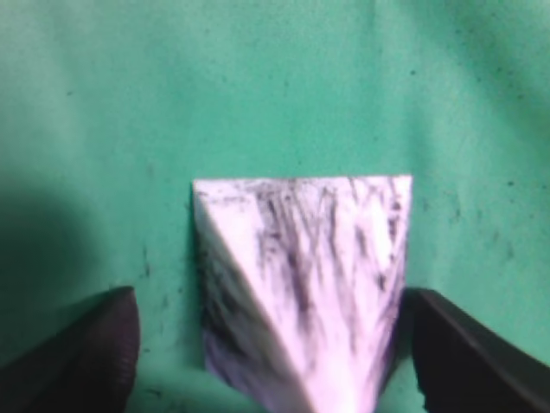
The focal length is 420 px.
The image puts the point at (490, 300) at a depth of one hundred twenty-eight millimetres.
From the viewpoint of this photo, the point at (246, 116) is one hundred twelve millimetres away.
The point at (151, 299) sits one hundred twenty-four millimetres from the camera.
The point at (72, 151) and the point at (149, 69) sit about thirty-one millimetres from each other.
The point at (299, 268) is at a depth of ninety-seven millimetres.
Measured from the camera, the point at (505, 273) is one hundred twenty-five millimetres away.
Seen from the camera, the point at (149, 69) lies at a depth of one hundred seven millimetres.
